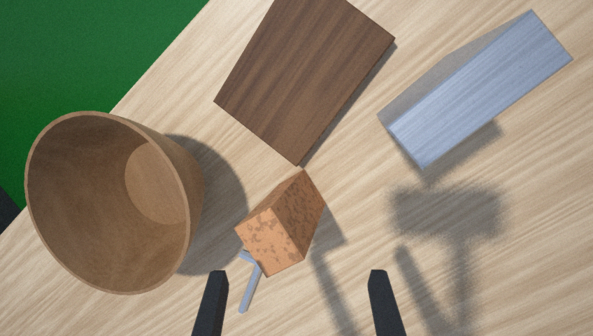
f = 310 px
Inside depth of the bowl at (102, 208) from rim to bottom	5.9 centimeters
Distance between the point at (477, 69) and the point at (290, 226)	10.3 centimeters
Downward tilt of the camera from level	72°
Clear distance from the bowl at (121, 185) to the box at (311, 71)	4.0 centimeters
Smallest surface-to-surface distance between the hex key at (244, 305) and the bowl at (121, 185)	4.3 centimeters
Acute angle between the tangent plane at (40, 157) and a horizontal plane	77°
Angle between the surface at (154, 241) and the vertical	24°
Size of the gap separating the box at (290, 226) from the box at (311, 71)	0.5 centimeters
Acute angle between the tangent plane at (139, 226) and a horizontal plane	65°
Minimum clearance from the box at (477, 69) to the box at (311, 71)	2.1 centimeters
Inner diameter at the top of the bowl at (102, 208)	11.7 centimeters
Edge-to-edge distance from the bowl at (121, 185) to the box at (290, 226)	3.7 centimeters
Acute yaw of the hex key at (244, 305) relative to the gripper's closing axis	69°
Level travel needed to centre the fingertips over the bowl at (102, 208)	13.5 centimeters
